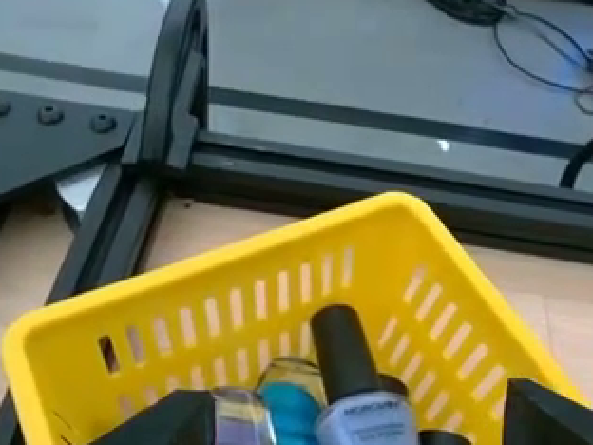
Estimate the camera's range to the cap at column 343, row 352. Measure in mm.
Approximately 171 millimeters.
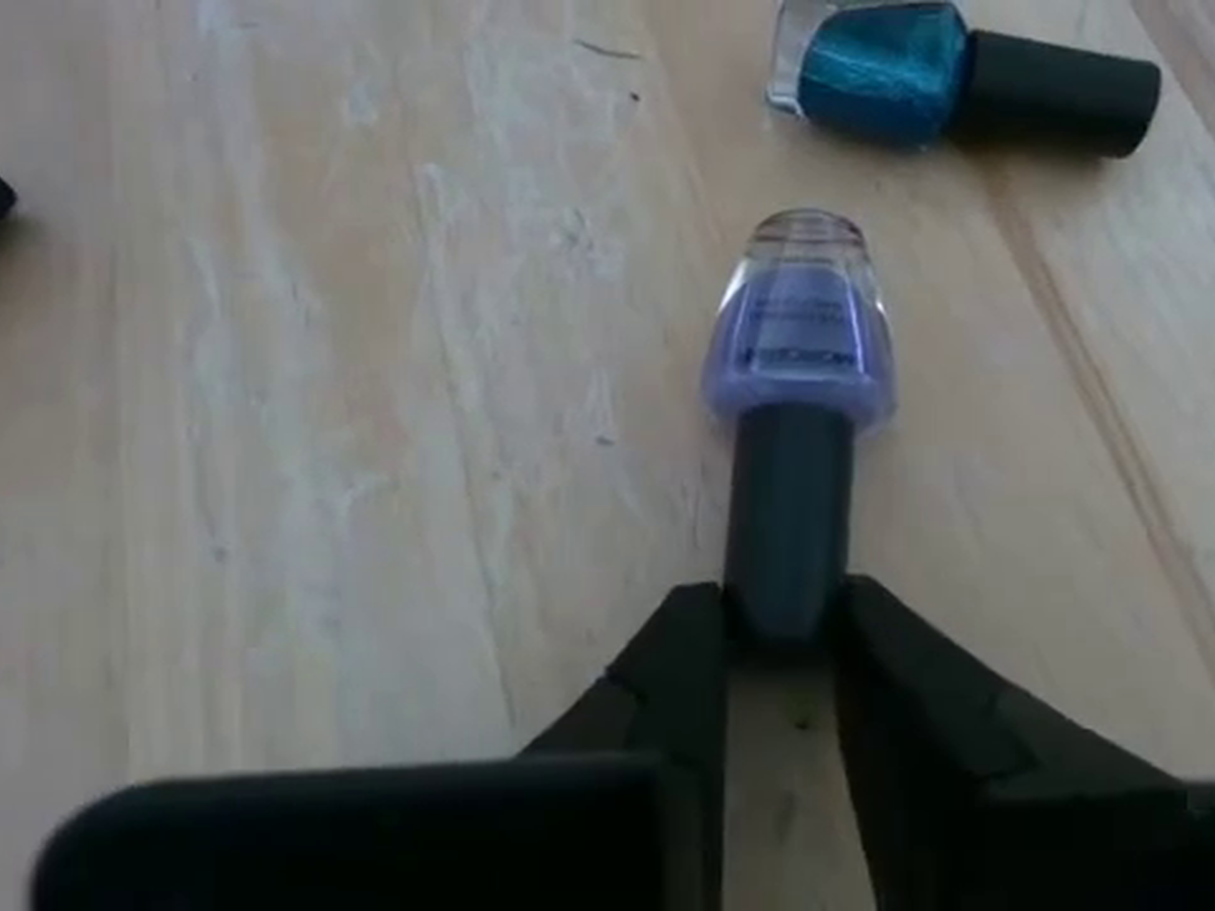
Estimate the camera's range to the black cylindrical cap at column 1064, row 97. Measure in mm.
Approximately 127 millimeters.
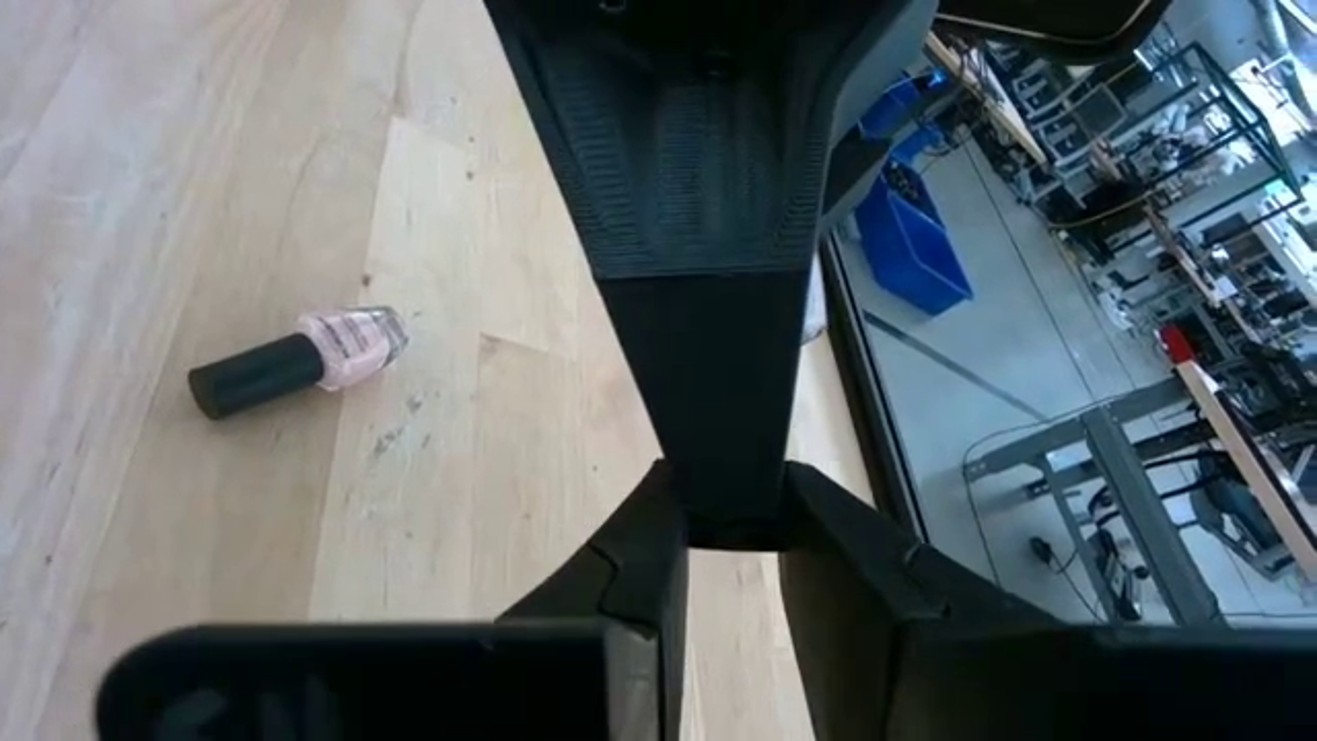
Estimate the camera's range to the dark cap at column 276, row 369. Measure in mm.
Approximately 186 millimeters.
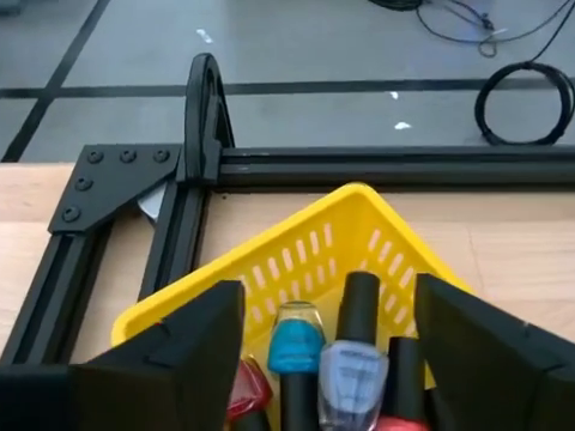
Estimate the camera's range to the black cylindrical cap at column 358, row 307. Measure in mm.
Approximately 158 millimeters.
